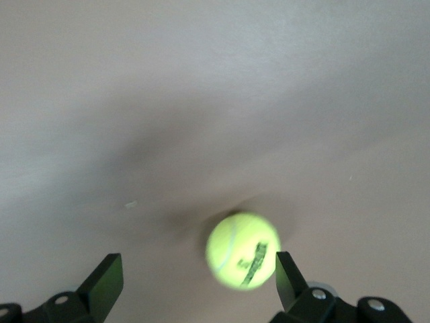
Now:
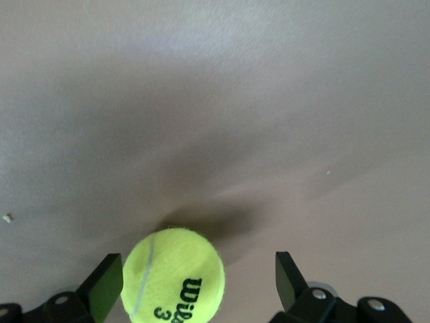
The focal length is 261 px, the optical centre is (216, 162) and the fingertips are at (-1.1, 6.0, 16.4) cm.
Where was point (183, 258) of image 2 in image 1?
[254, 231]
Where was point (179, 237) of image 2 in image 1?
[248, 218]
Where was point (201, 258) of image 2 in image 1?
[265, 231]
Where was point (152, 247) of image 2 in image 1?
[231, 224]
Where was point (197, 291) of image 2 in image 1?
[265, 251]
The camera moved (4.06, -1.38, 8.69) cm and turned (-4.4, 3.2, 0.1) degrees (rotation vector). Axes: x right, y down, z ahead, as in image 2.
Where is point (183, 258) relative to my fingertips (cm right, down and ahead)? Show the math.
In image 1: (254, 231)
Lens distortion: small
Corrected for the turn = (254, 231) rotated by (4.4, -3.2, -0.1) degrees = (239, 210)
Shift in x = 239 - 183 = 56 px
Pixels from centre = 239 - 216 = 23 px
Depth = (focal length * move right - pixels from centre * move ahead) / shift = (261 * 4.06 - 23 * 8.69) / 56 = (1059.66 - 199.87) / 56 = 859.79 / 56 = 15.4 cm
Right of the camera = (x - centre x) * depth / focal length = (183 - 216) * 15.4 / 261 = -1.9 cm
Down from the camera = (y - centre y) * depth / focal length = (258 - 162) * 15.4 / 261 = 5.7 cm
Offset = (right, down, depth) - fingertips = (-1.9, 5.7, 15.4) - (-1.1, 6.0, 16.4) = (-0.8, -0.3, -1.0) cm
Between the fingers? yes
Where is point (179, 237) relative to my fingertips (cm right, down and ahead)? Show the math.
In image 1: (248, 218)
Lens distortion: small
Corrected for the turn = (248, 218) rotated by (4.4, -3.2, -0.1) degrees = (233, 197)
Shift in x = 233 - 179 = 54 px
Pixels from centre = 233 - 216 = 17 px
Depth = (focal length * move right - pixels from centre * move ahead) / shift = (261 * 4.06 - 17 * 8.69) / 54 = (1059.66 - 147.73) / 54 = 911.93 / 54 = 16.9 cm
Right of the camera = (x - centre x) * depth / focal length = (179 - 216) * 16.9 / 261 = -2.4 cm
Down from the camera = (y - centre y) * depth / focal length = (237 - 162) * 16.9 / 261 = 4.9 cm
Offset = (right, down, depth) - fingertips = (-2.4, 4.9, 16.9) - (-1.1, 6.0, 16.4) = (-1.3, -1.1, 0.5) cm
Between the fingers? maybe
